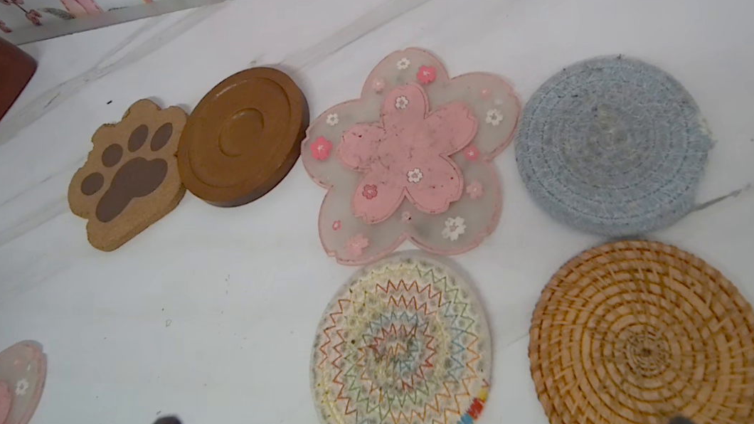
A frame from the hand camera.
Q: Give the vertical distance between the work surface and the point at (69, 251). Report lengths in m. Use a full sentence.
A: The point at (69, 251) is 0.000 meters above the work surface.
